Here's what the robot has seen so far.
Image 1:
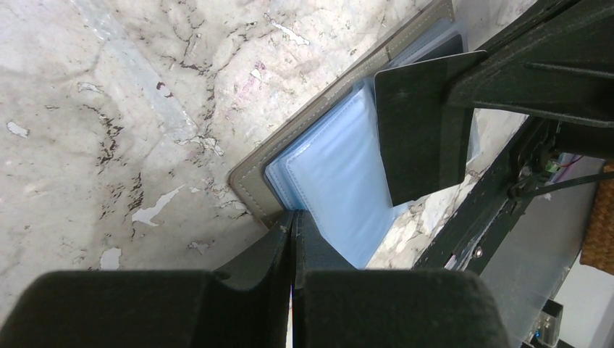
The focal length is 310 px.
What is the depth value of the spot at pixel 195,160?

11.9 centimetres

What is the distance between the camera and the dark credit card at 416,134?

17.0 centimetres

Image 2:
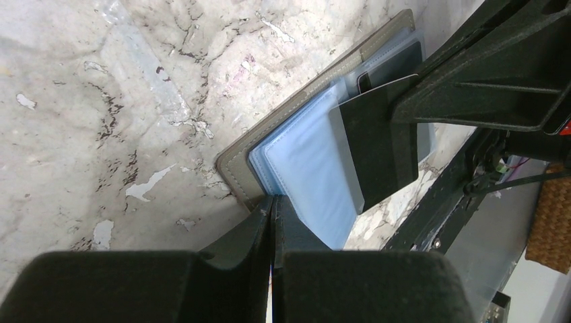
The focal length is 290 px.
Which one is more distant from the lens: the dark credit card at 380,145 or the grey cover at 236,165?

the dark credit card

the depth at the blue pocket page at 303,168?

15.2 centimetres

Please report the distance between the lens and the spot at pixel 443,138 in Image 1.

17.4 centimetres

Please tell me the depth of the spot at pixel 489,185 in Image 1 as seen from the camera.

30.1 centimetres

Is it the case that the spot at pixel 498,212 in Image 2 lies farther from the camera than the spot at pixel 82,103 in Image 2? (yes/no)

yes

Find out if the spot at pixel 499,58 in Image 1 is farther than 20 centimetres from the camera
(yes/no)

no

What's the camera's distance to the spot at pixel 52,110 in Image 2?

8.9 centimetres

